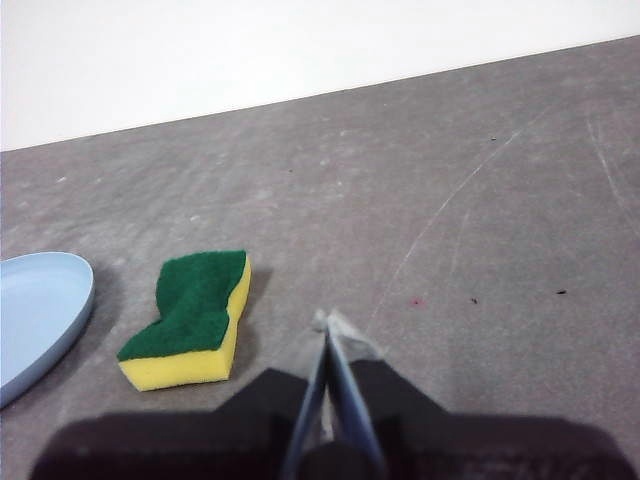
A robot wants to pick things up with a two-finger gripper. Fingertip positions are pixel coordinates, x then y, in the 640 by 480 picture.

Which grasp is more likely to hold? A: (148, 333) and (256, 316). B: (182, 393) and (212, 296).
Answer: A

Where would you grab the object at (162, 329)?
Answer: [[120, 385], [251, 328]]

